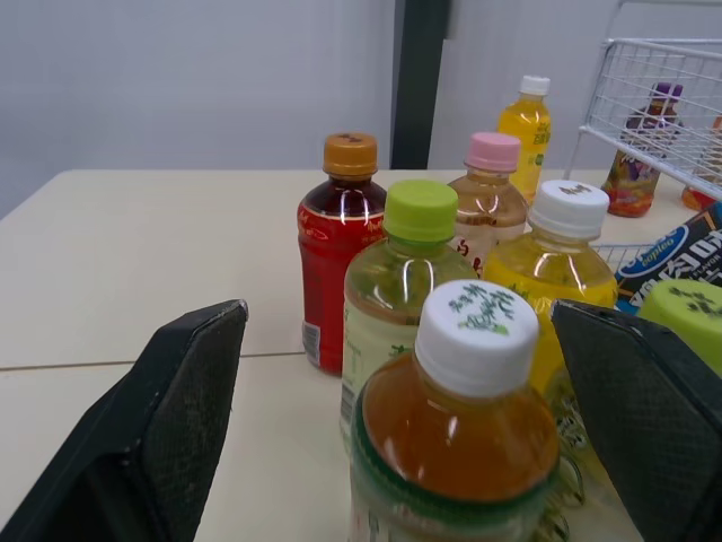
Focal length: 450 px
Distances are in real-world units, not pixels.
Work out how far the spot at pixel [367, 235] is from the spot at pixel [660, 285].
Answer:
5.6in
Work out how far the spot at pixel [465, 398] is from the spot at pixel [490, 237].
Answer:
6.6in
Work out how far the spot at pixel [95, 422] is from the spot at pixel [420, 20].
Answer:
30.7in
